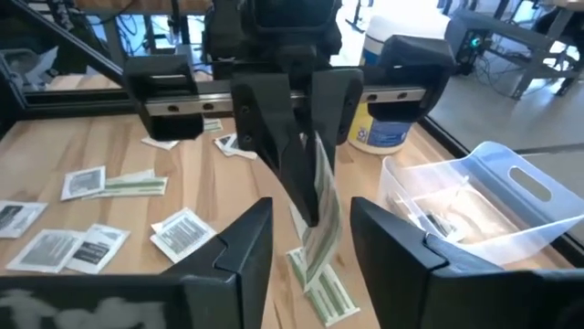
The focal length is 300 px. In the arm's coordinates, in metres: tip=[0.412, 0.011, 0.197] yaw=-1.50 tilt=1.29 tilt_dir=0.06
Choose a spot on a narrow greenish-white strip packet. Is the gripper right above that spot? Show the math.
Narrow greenish-white strip packet: at (321, 228)
Where the gripper would land: below the picture
Gap right in the picture ≈ 0.004 m
Gap up in the picture ≈ 0.014 m
Picture right, in the arm's axes = (cos(yaw), sin(yaw)) = (cos(-1.50), sin(-1.50)) = (0.071, -0.997)
Picture up, in the arm's axes = (-sin(yaw), cos(yaw)) = (0.997, 0.071)
Move = gap right · picture right + gap up · picture up = 0.004 · (0.071, -0.997) + 0.014 · (0.997, 0.071) = (0.014, -0.003) m
Target = tip + move = (0.412, 0.011) + (0.014, -0.003) = (0.426, 0.008) m
Length of the move = √(0.014² + (-0.003)²) = 0.014 m
Lined up (within 0.02 m)? 0.014 < 0.02, so yes
